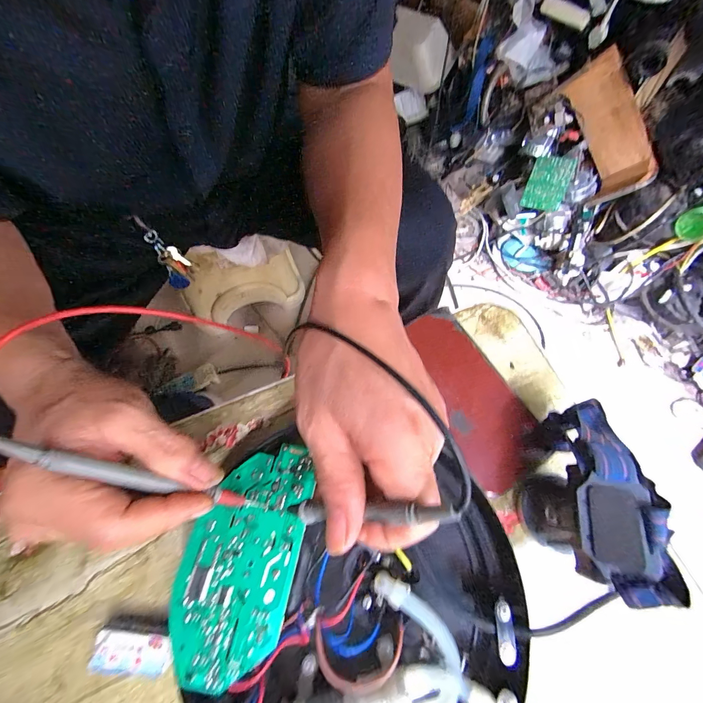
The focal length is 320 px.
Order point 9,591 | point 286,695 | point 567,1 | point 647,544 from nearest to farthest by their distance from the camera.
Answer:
point 647,544
point 286,695
point 9,591
point 567,1

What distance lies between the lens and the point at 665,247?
29.35 inches

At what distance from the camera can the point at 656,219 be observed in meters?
0.758

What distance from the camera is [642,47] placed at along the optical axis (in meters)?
0.681

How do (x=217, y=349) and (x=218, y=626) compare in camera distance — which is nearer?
(x=218, y=626)

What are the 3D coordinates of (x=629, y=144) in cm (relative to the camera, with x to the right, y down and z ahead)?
(66.4, -49.4, 76.0)

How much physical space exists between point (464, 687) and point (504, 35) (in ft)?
3.661

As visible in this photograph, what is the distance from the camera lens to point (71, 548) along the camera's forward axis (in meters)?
0.250

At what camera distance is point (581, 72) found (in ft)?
2.459

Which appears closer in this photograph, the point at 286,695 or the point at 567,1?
the point at 286,695

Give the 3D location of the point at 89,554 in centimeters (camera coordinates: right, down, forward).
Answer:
(-20.3, 15.7, 24.6)

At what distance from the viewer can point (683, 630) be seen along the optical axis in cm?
71.3

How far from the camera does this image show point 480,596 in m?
0.211

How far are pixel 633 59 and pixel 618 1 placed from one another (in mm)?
113

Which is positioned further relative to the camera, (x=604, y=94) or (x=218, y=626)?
(x=604, y=94)

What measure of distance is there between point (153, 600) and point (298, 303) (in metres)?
0.690

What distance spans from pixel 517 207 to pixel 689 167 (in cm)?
34.1

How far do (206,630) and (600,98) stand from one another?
1169 mm

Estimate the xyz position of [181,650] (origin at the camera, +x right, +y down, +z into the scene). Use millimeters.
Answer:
(-104, 183, 195)

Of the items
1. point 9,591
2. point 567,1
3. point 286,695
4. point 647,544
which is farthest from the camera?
point 567,1

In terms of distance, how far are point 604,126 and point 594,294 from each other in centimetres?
39.8

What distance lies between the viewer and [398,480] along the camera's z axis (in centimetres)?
14.2

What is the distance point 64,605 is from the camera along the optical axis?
0.775ft
